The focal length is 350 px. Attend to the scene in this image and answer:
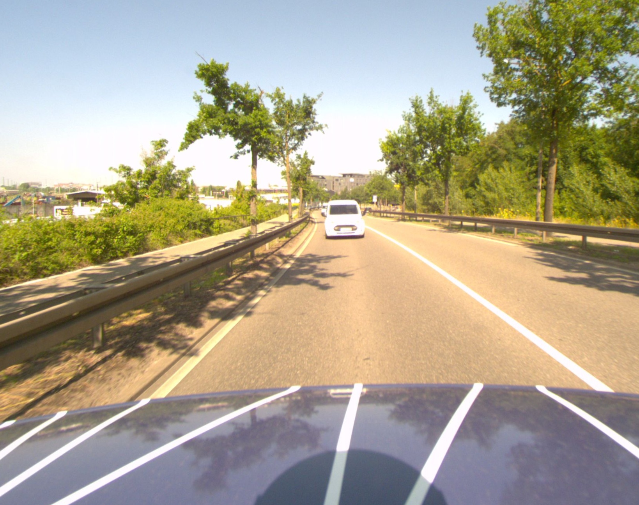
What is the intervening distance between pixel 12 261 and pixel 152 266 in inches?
115

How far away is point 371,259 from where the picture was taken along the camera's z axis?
10706mm

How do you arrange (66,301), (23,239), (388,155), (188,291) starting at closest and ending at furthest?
(188,291) < (66,301) < (23,239) < (388,155)

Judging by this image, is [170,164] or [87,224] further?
[170,164]

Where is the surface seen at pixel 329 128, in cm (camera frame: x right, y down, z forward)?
(81, -879, 2448)

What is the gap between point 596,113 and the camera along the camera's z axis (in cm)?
1098

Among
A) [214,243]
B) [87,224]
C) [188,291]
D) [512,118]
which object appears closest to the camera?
[188,291]

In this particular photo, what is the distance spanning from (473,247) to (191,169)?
15.6 m

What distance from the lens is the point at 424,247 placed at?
1312 centimetres

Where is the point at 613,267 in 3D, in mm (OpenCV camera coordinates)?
(6755, 364, 7537)

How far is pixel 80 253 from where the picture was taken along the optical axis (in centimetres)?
893

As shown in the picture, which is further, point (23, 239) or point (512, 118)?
point (512, 118)

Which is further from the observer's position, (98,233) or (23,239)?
(98,233)

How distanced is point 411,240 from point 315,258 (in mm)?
6020

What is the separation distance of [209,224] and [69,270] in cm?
927

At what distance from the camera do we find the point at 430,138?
872 inches

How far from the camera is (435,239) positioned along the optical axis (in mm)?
15650

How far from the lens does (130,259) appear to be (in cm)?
1075

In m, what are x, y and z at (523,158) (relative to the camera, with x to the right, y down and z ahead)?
(22.73, -10.28, 36.02)

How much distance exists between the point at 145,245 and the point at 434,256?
9.13m

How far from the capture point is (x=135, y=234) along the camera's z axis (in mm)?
11689

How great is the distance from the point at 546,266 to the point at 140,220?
12525mm

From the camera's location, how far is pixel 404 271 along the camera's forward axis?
8.71m
